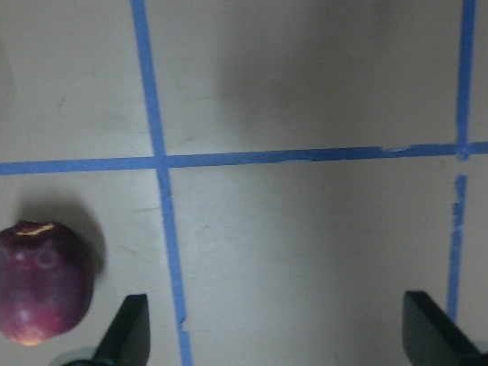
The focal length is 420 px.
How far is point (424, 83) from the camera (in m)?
0.302
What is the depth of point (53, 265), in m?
0.293
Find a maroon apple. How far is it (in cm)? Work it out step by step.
Location: (38, 281)
Edges: (35, 343), (42, 223)
Size in the image = sqrt((42 - 35)^2 + (343 - 223)^2) = 120 px
Real size: about 8.4 cm
Distance from the camera = focal length * real size / size in the image = 420 * 8.4 / 120 = 29.4 cm
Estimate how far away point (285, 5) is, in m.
0.286
